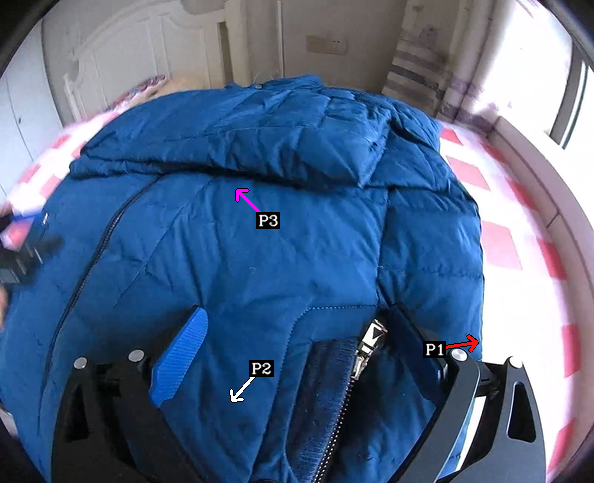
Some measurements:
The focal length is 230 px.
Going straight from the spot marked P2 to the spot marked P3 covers thirteen centimetres.
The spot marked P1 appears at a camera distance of nine centimetres.
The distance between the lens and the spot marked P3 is fifteen centimetres.
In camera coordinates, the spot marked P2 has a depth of eight centimetres.
